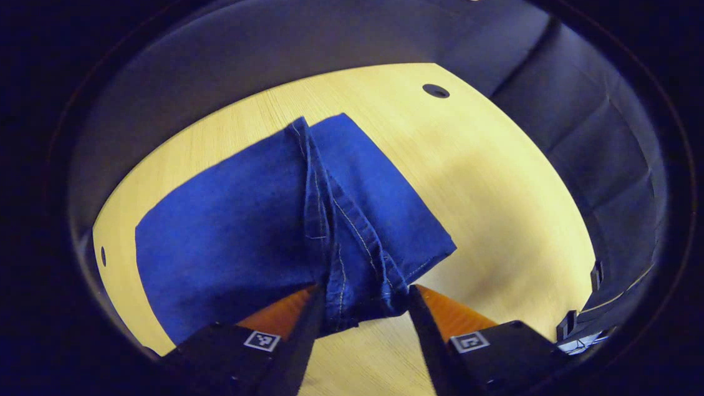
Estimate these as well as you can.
point-to-point distance the blue jeans @ (232, 226)–the light wooden table @ (501, 194) (centimeters)	30.6
the point at (303, 129) z-depth (centimeters)	21.2
camera range to the point at (268, 310) (centimeters)	9.2
depth reading for the light wooden table @ (501, 194) (centimeters)	20.1
camera depth of the blue jeans @ (232, 226) (centimeters)	16.6
which farther the point at (260, 201) vs the point at (253, 100)	point at (253, 100)
